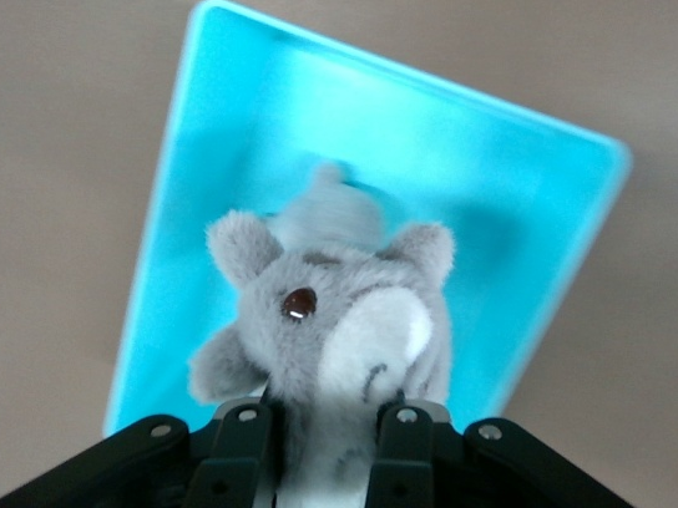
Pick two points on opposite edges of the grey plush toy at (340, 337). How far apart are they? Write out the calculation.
True size ≈ 7.5 cm
Endpoints: (216, 335), (449, 340)
Apparent size = √((449 - 216)² + (340 - 335)²) = 233 px
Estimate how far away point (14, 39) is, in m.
0.371
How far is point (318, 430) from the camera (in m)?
0.118
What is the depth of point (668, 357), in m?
0.380
